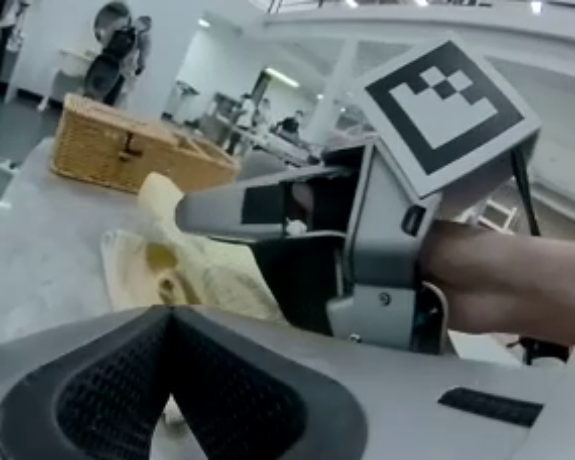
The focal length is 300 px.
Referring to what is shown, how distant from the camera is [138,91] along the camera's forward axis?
3.24 metres

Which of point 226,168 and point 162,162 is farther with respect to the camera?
point 226,168

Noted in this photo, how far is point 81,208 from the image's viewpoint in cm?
30.8

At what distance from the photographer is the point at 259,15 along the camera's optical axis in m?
5.04

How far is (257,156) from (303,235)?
1.00 m

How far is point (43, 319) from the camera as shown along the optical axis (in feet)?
0.57

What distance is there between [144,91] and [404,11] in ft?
10.94

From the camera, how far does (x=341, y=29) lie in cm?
386.1

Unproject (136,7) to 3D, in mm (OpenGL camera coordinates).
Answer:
(-1611, 2634, -2658)

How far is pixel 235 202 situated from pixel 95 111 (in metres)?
0.33

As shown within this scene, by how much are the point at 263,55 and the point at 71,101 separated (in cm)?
727.4

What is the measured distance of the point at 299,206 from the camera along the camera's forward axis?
0.16 metres

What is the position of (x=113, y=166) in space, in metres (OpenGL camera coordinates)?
(-0.238, 0.084, -0.373)

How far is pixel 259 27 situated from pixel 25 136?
16.451 ft

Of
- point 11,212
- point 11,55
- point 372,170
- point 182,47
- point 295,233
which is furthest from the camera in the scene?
point 182,47

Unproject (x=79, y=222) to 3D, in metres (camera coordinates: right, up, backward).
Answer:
(-0.224, -0.001, -0.287)

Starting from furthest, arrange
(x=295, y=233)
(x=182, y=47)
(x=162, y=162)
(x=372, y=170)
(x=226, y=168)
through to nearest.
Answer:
(x=182, y=47), (x=226, y=168), (x=162, y=162), (x=295, y=233), (x=372, y=170)

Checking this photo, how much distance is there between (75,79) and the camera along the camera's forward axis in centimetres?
252.6

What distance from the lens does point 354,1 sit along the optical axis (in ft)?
14.00

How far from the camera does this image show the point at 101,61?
214.4cm

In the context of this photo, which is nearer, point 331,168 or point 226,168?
point 331,168

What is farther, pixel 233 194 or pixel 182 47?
pixel 182 47

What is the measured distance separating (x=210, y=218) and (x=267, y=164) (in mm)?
1001
